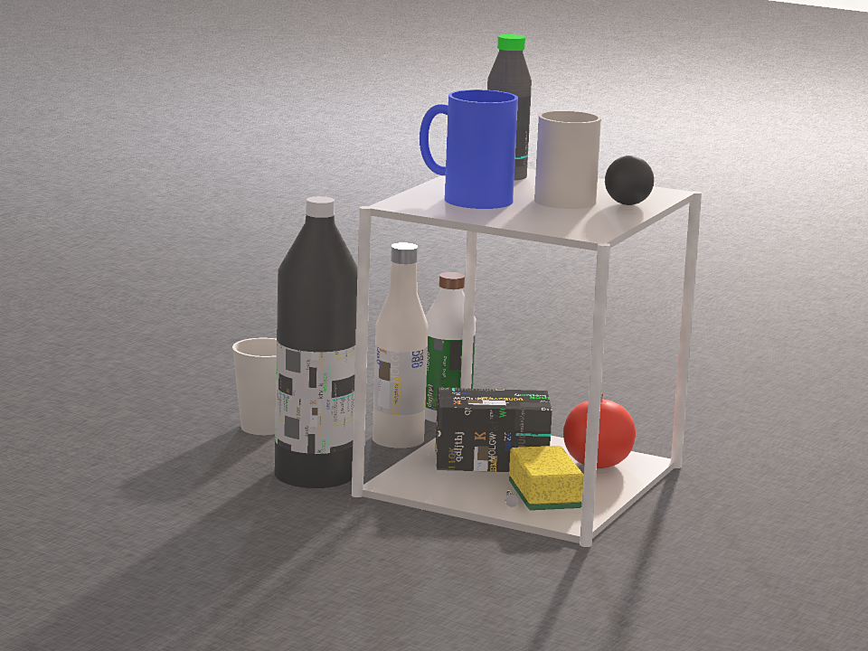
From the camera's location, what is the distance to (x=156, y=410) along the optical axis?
260.2 centimetres

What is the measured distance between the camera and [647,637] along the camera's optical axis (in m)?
2.039

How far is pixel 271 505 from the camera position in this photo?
2322 mm

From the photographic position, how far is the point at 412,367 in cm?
248.2

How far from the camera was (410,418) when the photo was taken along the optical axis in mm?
2500

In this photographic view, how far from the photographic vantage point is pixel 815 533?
2.304 m

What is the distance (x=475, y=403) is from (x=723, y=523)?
0.997 ft

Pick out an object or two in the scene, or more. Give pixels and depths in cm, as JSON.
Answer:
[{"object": "sponge", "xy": [545, 477], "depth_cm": 230.7}, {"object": "ball", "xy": [629, 180], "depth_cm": 229.0}]

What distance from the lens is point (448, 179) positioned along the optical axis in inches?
90.33

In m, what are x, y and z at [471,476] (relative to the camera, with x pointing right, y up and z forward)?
(0.041, -0.166, 2.404)

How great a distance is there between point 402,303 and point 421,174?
4.598 ft

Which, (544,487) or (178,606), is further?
(544,487)

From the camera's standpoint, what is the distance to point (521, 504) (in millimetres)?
2329

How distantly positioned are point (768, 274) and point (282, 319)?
1164mm

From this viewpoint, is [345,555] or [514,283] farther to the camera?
[514,283]

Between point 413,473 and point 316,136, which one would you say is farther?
point 316,136

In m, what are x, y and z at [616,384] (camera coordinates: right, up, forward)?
(0.229, -0.075, 2.758)

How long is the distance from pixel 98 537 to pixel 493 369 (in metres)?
0.730
